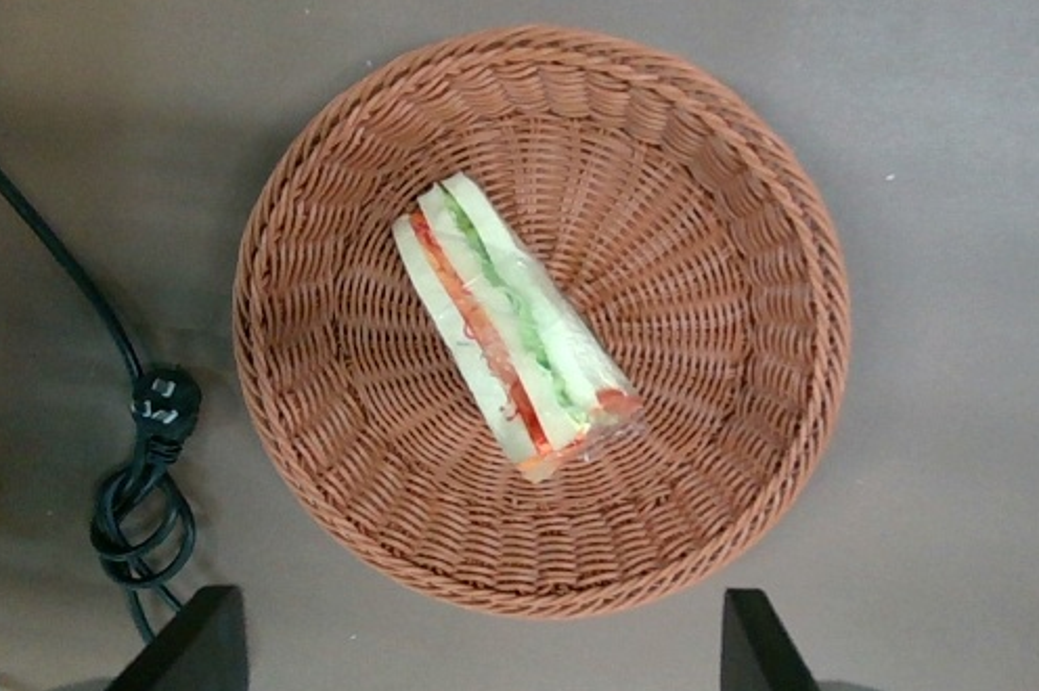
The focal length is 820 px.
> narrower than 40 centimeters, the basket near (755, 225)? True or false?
true
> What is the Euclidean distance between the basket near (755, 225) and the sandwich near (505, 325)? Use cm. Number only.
13.4
